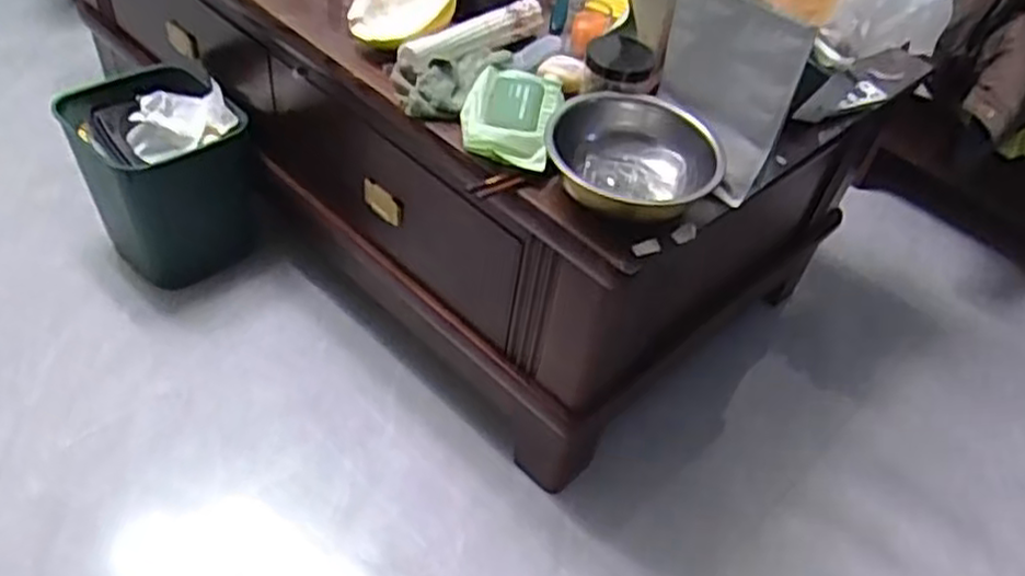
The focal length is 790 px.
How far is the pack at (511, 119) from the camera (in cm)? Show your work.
Edges: (463, 102), (548, 127)
Real span ≈ 10.7 cm
Span in pixels = √((548 - 463)² + (127 - 102)²) = 89 px
Distance from the camera = focal length · real span / span in pixels = 790 · 10.7 / 89 = 95.0 cm
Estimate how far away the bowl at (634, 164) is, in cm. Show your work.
Edges: (547, 156), (724, 157)
Real span ≈ 20.1 cm
Span in pixels = √((724 - 547)² + (157 - 156)²) = 177 px
Distance from the camera = focal length · real span / span in pixels = 790 · 20.1 / 177 = 89.7 cm
